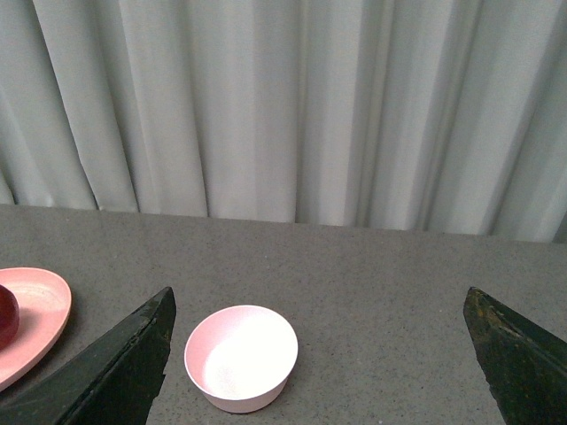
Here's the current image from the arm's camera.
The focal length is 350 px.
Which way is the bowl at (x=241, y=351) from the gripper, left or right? left
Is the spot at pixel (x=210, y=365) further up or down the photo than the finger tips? down
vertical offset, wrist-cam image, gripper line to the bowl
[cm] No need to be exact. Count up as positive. -29
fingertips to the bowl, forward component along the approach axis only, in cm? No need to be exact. 22
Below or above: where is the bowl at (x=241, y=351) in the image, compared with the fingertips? below
